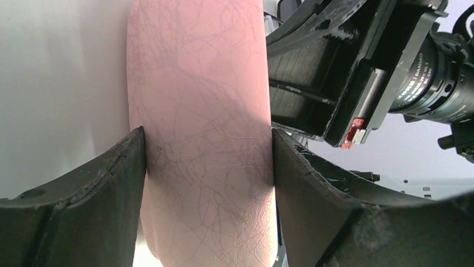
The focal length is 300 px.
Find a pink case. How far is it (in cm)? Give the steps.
Pixel: (196, 40)
Edge pixels: (130, 118), (269, 110)
Span in pixels = sqrt((269 - 130)^2 + (118 - 110)^2) = 139 px
Actual span ≈ 6.7 cm
Distance = focal length * actual span / span in pixels = 300 * 6.7 / 139 = 14.5 cm
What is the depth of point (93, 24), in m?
0.153
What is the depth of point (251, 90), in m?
0.134
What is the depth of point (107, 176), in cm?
9.0
